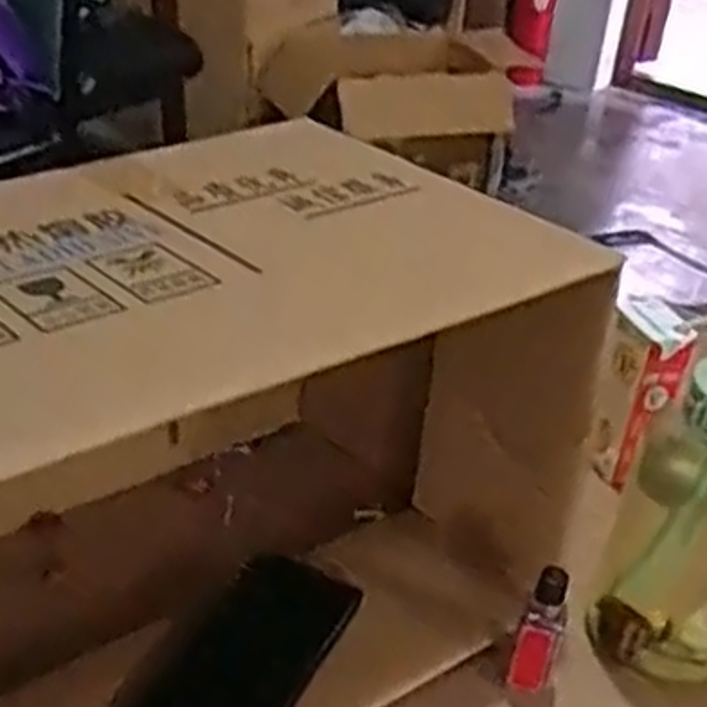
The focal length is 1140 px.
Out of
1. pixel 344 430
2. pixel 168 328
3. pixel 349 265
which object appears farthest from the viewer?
pixel 344 430

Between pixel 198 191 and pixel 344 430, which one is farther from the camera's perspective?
pixel 344 430

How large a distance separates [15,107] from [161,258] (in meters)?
1.601

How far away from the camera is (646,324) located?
2.766 feet

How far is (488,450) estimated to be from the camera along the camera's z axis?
749mm

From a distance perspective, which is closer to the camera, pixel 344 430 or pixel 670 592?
pixel 670 592

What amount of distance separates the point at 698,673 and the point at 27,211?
0.493 meters

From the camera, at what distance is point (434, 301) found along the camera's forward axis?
61.3cm

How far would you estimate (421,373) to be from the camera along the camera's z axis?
764 millimetres

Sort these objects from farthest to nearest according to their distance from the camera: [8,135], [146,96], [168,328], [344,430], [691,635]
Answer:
[146,96]
[8,135]
[344,430]
[691,635]
[168,328]

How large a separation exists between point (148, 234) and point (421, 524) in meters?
0.293

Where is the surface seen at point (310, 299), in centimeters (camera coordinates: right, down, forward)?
(-2.2, -2.7, 59.4)

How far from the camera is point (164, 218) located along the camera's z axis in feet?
2.153

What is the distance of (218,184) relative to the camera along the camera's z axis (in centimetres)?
70.6

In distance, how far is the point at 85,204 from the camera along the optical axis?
0.662 metres

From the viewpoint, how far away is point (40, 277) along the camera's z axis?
1.874 feet

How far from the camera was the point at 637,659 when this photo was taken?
2.341 ft

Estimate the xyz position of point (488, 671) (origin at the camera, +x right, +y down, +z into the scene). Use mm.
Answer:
(83, 196, 685)

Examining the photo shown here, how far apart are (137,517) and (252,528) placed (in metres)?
0.079

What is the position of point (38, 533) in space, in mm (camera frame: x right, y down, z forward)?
(-212, 121, 761)

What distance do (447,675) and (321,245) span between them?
268 mm

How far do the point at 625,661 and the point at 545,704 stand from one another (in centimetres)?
7.2

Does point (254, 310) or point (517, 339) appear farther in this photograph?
point (517, 339)
